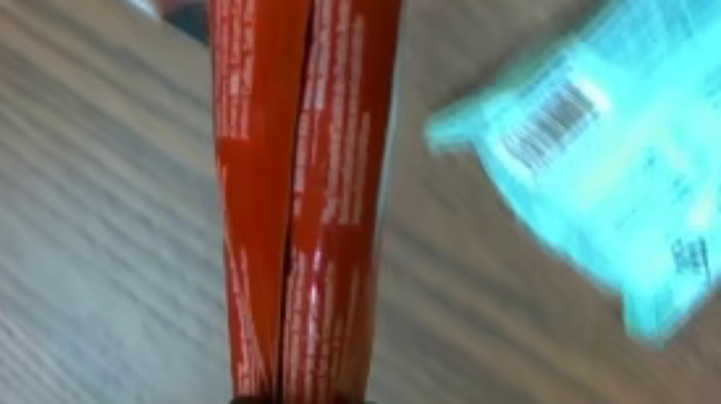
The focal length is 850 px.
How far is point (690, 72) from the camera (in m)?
0.203
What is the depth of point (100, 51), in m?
0.254
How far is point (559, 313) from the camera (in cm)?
23.9
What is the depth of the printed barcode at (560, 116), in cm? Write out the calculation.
True size ≈ 2.5 cm
Opposite edges: (517, 160), (588, 89)
Size in pixels = √((588 - 517)² + (160 - 89)²) = 100 px
Depth = focal length × true size / size in pixels = 850 × 2.5 / 100 = 21.2 cm
